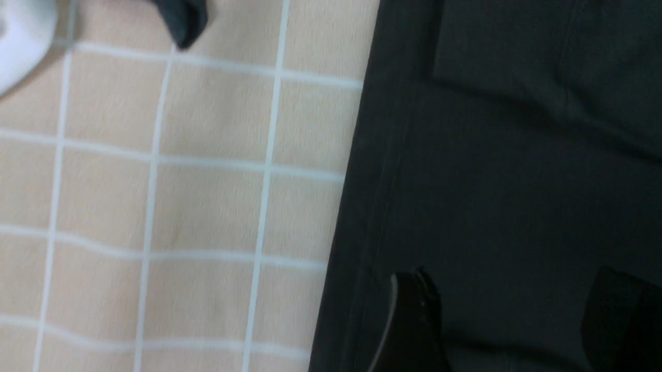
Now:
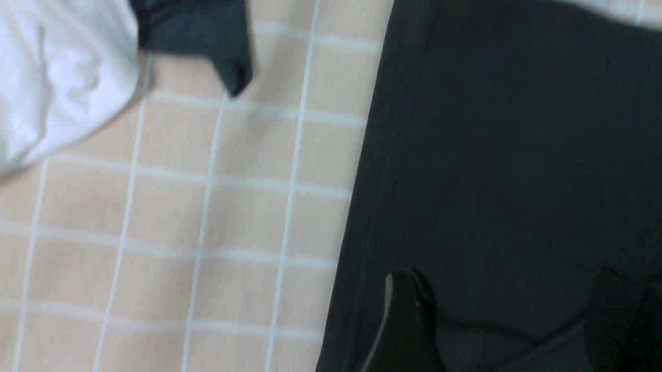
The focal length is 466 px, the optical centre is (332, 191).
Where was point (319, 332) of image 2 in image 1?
[306, 349]
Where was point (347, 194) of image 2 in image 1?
[339, 179]
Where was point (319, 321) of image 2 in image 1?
[303, 334]
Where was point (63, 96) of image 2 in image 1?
out of view
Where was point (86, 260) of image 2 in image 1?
[8, 258]
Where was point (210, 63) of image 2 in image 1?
[153, 4]
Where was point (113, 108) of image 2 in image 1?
[26, 62]
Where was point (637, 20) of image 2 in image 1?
out of view
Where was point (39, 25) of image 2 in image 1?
out of view
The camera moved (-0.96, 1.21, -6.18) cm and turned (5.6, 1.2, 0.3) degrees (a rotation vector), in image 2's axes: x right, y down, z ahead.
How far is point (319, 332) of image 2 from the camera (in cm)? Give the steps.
Match in image 1: (306, 349)
Lens distortion: small
Corrected for the turn = (306, 349) rotated by (-5.6, -1.2, -0.3) degrees = (296, 402)
Parallax in y = 402 − 332 = 70 px
Pixels from centre = 402 − 191 = 211 px
Depth = (focal length × move down − pixels from centre × move ahead) ÷ parallax = (466 × 1.21 − 211 × (-6.18)) ÷ 70 = (563.86 − (-1303.98)) ÷ 70 = 1867.84 ÷ 70 = 26.7 cm
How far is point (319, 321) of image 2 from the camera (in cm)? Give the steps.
Match in image 1: (303, 334)
Lens distortion: small
Corrected for the turn = (303, 334) rotated by (-5.6, -1.2, -0.3) degrees = (293, 386)
Parallax in y = 386 − 321 = 65 px
Pixels from centre = 386 − 191 = 195 px
Depth = (focal length × move down − pixels from centre × move ahead) ÷ parallax = (466 × 1.21 − 195 × (-6.18)) ÷ 65 = (563.86 − (-1205.1)) ÷ 65 = 1768.96 ÷ 65 = 27.2 cm
